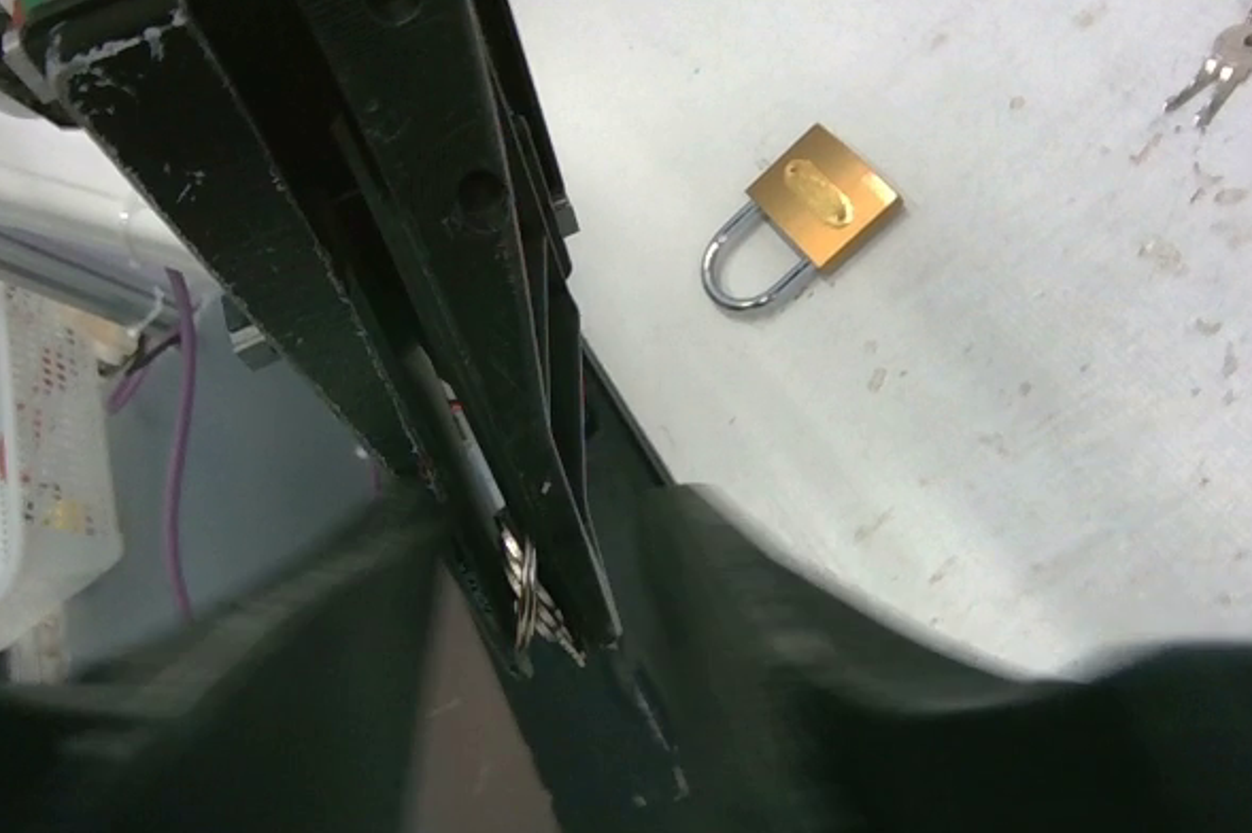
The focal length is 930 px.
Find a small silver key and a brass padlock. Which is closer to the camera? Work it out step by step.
Small silver key: at (1236, 60), depth ≈ 37.6 cm
Brass padlock: at (823, 194), depth ≈ 45.5 cm
Depths: 37.6 < 45.5
Answer: small silver key
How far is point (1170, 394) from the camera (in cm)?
35.5
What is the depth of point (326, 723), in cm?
7.3
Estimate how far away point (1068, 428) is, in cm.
37.3
